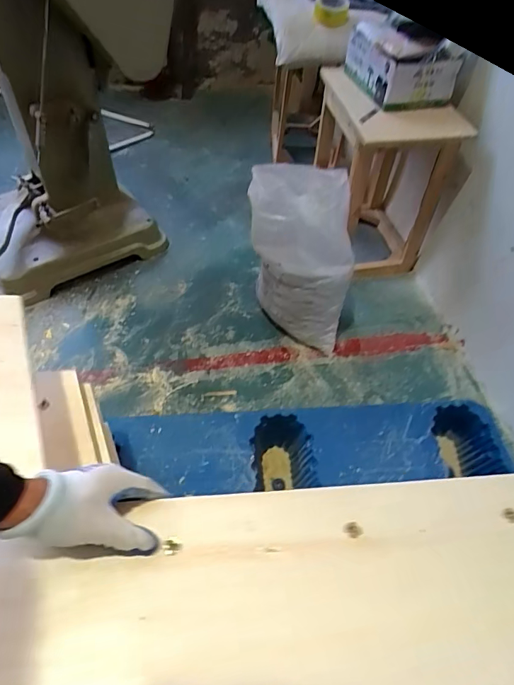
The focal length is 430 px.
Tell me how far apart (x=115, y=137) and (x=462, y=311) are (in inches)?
63.77

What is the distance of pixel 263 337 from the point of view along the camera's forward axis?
1.27 metres

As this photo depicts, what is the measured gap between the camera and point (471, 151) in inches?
45.20

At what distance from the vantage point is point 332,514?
488 millimetres

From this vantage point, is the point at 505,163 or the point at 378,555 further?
the point at 505,163

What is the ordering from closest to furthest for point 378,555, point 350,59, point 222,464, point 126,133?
point 378,555
point 222,464
point 350,59
point 126,133

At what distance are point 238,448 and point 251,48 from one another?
2.15 metres

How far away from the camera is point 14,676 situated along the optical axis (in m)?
0.37

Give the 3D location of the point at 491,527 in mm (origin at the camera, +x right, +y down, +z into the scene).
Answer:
(277, 218, 504)

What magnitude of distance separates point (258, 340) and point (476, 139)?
0.79 metres

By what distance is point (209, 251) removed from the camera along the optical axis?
1.49 meters

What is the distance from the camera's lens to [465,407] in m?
1.03

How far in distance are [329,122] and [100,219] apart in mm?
797

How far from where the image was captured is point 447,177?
4.063 ft

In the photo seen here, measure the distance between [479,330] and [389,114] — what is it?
668 mm

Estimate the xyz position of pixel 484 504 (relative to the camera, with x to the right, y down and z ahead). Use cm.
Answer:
(27.5, 19.7, 51.7)

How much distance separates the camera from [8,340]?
1.952 feet

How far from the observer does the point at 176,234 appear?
147.2cm

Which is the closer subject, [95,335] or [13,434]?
[13,434]

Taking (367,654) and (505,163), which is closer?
(367,654)

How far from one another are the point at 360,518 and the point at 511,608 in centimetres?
17.7

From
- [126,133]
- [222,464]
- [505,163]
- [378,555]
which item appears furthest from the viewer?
[126,133]

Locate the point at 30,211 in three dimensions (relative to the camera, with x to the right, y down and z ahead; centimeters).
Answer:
(-71.6, -41.4, 135.4)
